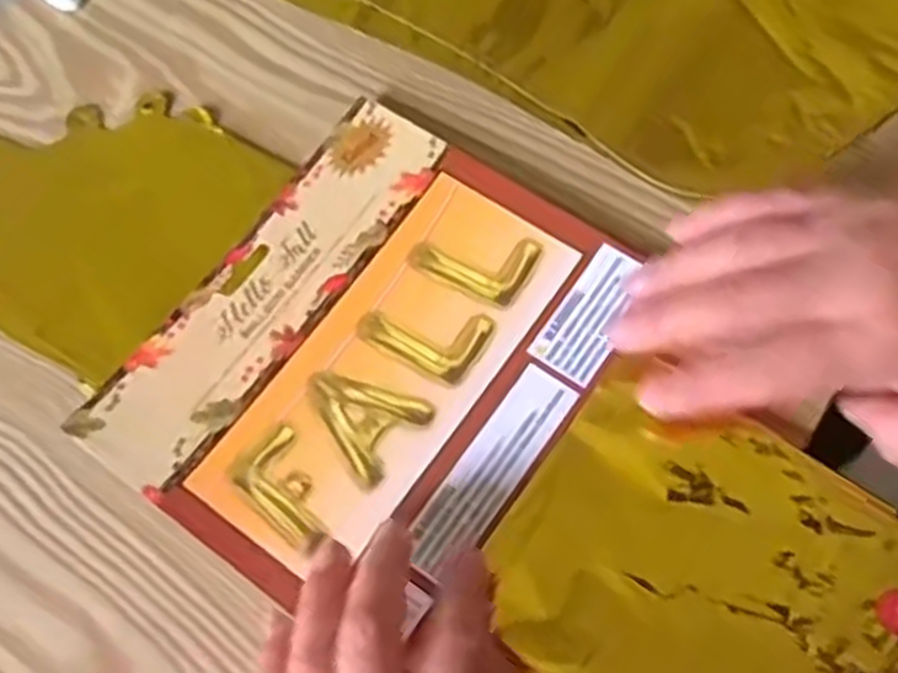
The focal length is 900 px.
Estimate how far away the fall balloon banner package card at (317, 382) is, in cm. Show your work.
Opposite edges: (515, 179), (219, 557)
Physical size: about 19.5 cm
Size in pixels = sqrt((515 - 219)^2 + (557 - 179)^2) = 480 px
Depth = focal length * physical size / size in pixels = 900 * 19.5 / 480 = 36.6 cm
